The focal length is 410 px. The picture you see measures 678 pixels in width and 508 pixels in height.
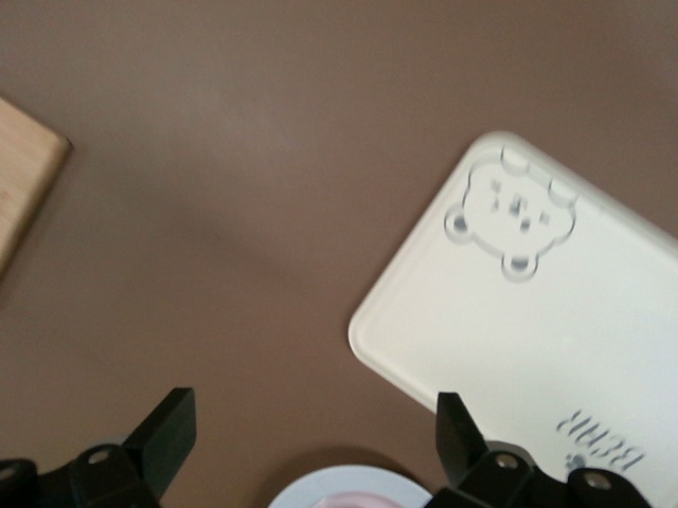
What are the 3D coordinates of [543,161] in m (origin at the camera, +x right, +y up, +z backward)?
(0.198, 0.096, -0.401)

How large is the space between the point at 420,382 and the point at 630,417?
0.683 feet

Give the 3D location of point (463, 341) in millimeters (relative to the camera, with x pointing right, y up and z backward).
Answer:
(123, -84, -416)

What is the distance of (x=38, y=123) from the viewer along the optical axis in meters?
0.446

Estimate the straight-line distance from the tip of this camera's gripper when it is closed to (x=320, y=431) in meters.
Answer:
0.302

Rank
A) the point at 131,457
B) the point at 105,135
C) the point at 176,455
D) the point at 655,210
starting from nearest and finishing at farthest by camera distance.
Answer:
the point at 131,457
the point at 176,455
the point at 655,210
the point at 105,135

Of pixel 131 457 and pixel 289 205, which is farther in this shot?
pixel 289 205

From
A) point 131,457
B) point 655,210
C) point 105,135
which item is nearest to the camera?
point 131,457

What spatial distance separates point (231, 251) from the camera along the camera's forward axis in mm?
441

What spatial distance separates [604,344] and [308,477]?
32.4 centimetres

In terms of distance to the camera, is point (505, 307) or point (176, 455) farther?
point (505, 307)

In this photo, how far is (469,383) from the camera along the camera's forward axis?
41.7 cm

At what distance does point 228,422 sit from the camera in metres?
0.450

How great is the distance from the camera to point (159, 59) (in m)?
0.440

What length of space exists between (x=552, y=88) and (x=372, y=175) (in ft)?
0.638

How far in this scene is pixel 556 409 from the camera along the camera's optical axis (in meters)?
0.409

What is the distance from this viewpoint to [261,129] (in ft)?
1.417

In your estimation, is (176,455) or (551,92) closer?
(176,455)

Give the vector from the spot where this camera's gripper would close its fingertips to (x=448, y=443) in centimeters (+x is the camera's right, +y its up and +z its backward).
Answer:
(4.5, 0.2, 3.1)

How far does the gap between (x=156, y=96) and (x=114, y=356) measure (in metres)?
0.292

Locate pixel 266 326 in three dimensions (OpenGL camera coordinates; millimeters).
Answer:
(-81, -73, -440)

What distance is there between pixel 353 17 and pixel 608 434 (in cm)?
49.3

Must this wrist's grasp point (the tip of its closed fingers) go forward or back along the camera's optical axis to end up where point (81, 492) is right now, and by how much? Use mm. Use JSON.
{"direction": "back", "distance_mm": 73}

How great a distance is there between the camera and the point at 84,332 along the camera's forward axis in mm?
463

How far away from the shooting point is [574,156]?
40.0 centimetres

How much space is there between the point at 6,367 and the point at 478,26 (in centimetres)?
64.0

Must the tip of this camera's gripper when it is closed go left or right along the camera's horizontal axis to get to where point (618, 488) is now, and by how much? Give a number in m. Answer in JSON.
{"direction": "right", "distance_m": 0.073}
